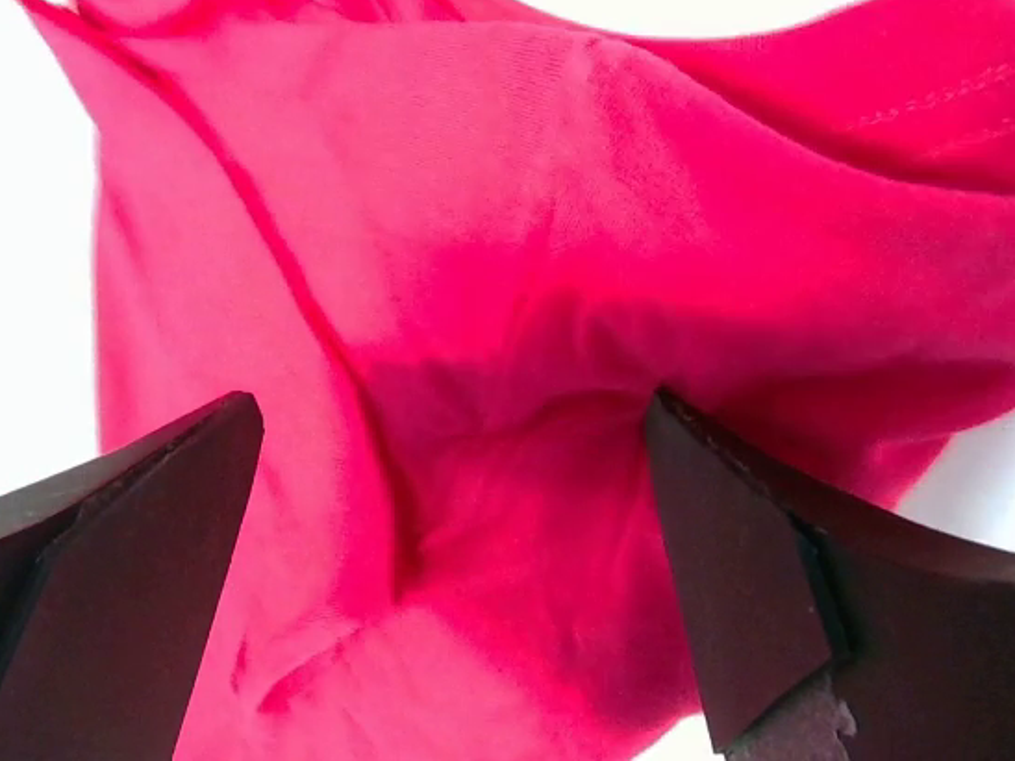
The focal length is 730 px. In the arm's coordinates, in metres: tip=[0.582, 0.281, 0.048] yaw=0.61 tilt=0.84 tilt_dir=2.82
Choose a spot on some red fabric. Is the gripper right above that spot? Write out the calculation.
Red fabric: at (436, 215)
Going straight down, the gripper lands at: (480, 395)
Offset right in the image ~ -0.010 m
Offset up in the image ~ 0.038 m
Image right, in the arm's axes = (cos(yaw), sin(yaw)) = (cos(0.61), sin(0.61)) = (0.820, 0.573)
Image up, in the arm's axes = (-sin(yaw), cos(yaw)) = (-0.573, 0.820)
Move = offset right * image right + offset up * image up = -0.010 * (0.820, 0.573) + 0.038 * (-0.573, 0.820) = (-0.030, 0.025) m
New position = tip + move = (0.582, 0.281) + (-0.030, 0.025) = (0.552, 0.306) m
Length of the move = sqrt((-0.030)**2 + 0.025**2) = 0.039 m
Lined up (within 0.02 m)? 0.039 >= 0.02, so no
